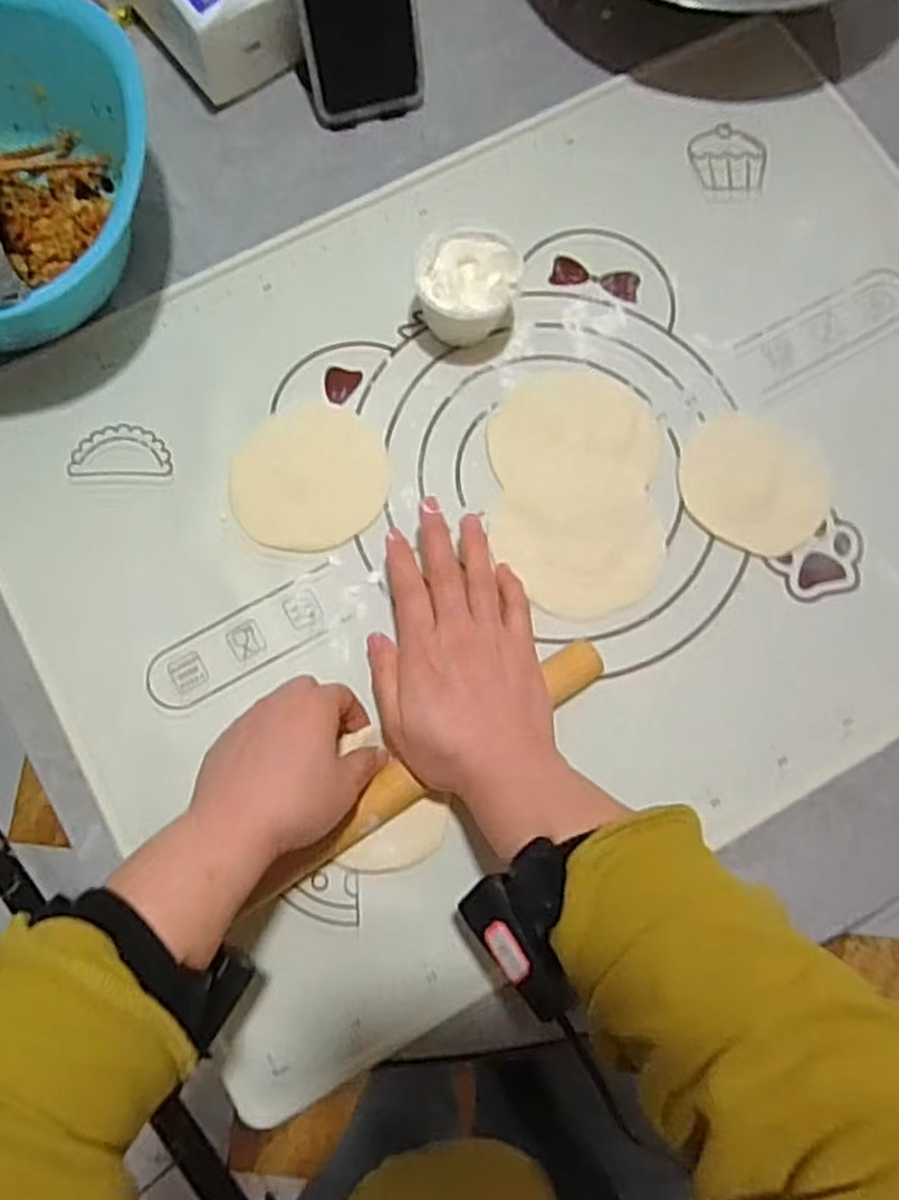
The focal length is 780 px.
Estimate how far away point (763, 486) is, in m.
0.521
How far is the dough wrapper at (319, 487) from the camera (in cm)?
51.6
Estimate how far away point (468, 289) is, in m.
0.491
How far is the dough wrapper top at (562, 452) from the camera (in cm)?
52.4
